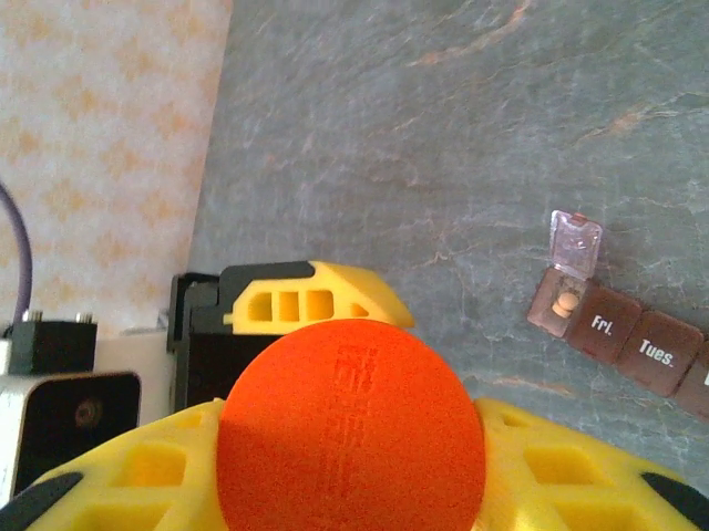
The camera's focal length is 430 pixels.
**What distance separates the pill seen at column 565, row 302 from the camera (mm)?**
Approx. 256 millimetres.

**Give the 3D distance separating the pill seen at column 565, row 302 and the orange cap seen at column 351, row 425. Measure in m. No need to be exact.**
Approx. 0.22 metres.

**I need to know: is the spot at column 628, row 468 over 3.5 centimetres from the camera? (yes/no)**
Yes.

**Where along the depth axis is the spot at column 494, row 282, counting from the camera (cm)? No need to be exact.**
Approx. 31 centimetres.

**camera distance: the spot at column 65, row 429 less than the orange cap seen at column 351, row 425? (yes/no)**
No.

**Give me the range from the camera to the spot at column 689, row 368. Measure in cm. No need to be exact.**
Approx. 21 centimetres.

